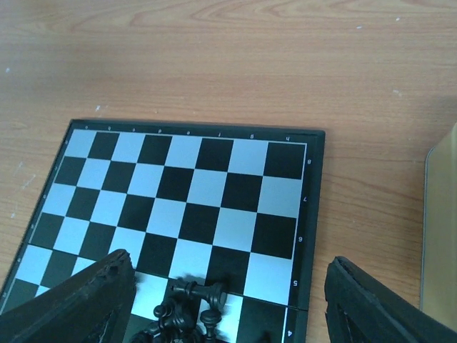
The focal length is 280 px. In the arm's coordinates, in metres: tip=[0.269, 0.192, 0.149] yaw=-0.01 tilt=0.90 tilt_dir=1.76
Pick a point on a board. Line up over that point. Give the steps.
Board: at (208, 204)
Spot straight below the gripper: (276, 275)
Gap right in the picture ≈ -0.053 m
Gap up in the picture ≈ 0.058 m
Picture right, in the arm's axes = (cos(yaw), sin(yaw)) = (cos(-0.01), sin(-0.01)) = (1.000, -0.010)
Picture up, in the arm's axes = (-sin(yaw), cos(yaw)) = (0.010, 1.000)
Move = gap right × picture right + gap up × picture up = -0.053 × (1.000, -0.010) + 0.058 × (0.010, 1.000) = (-0.052, 0.059) m
Goal = tip + move = (0.269, 0.192) + (-0.052, 0.059) = (0.217, 0.251) m
Distance to move = √((-0.052)² + 0.059²) = 0.079 m
Lined up already (within 0.02 m)? 0.079 ≥ 0.02, so no
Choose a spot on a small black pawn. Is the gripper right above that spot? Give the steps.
Small black pawn: at (210, 317)
Spot straight below the gripper: (276, 275)
Gap right in the picture ≈ -0.046 m
Gap up in the picture ≈ -0.027 m
Picture right, in the arm's axes = (cos(yaw), sin(yaw)) = (cos(-0.01), sin(-0.01)) = (1.000, -0.010)
Picture up, in the arm's axes = (-sin(yaw), cos(yaw)) = (0.010, 1.000)
Move = gap right × picture right + gap up × picture up = -0.046 × (1.000, -0.010) + (-0.027) × (0.010, 1.000) = (-0.046, -0.027) m
Goal = tip + move = (0.269, 0.192) + (-0.046, -0.027) = (0.223, 0.165) m
Distance to move = √((-0.046)² + (-0.027)²) = 0.053 m
Lined up (within 0.02 m)? 0.053 ≥ 0.02, so no
